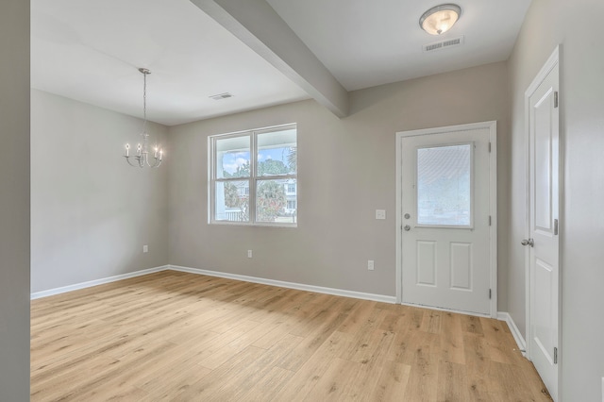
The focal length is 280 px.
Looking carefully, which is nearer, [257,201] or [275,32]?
[275,32]

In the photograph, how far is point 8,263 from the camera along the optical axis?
3.35ft

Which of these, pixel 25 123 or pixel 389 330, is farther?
pixel 389 330

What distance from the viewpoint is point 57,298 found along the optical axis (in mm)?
3713

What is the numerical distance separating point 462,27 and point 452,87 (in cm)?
86

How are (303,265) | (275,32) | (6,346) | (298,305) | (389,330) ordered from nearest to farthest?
(6,346)
(275,32)
(389,330)
(298,305)
(303,265)

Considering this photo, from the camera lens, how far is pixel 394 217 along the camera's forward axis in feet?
11.4

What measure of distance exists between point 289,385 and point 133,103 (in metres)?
4.37

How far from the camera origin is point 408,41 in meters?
2.61

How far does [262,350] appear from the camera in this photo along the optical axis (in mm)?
2389

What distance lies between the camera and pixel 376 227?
141 inches

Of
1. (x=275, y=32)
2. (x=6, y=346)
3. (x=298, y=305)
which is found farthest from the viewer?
(x=298, y=305)

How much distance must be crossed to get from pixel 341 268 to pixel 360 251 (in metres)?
0.37

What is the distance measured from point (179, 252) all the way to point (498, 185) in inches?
203

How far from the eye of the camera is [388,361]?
2189 mm

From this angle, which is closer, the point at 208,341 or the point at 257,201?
the point at 208,341

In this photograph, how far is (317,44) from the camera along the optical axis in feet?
8.71

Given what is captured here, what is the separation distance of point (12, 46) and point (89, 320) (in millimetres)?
2980

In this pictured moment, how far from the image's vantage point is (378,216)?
355 centimetres

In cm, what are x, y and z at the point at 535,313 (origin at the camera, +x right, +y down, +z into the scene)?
(175, 84, 208)

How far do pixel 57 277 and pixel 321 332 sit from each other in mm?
3827

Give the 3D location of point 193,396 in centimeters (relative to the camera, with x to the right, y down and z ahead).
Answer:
(-70, 127, 180)

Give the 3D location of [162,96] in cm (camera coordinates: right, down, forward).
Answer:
(-197, -148, 394)
